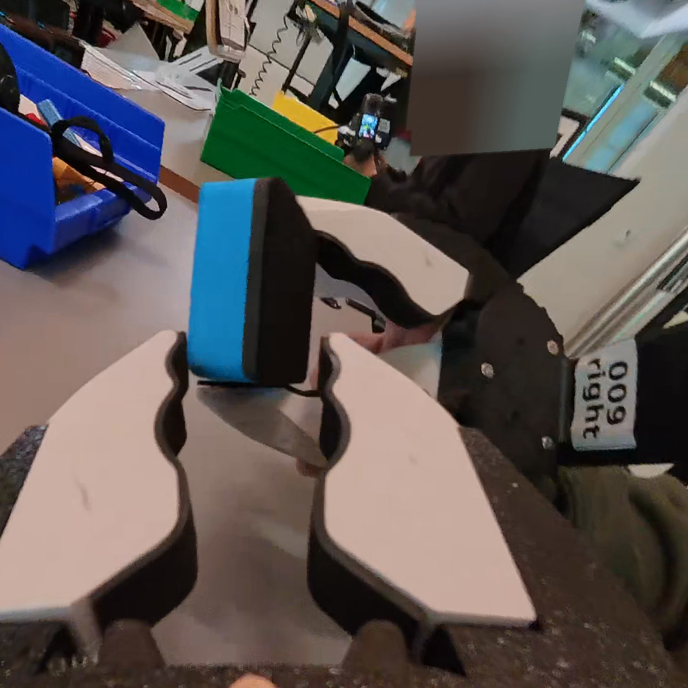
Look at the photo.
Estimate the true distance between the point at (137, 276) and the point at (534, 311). 32.4 centimetres
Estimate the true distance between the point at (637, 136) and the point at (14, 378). 524.9 centimetres
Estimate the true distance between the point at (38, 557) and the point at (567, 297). 438.1 centimetres
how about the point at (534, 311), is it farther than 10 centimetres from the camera yes
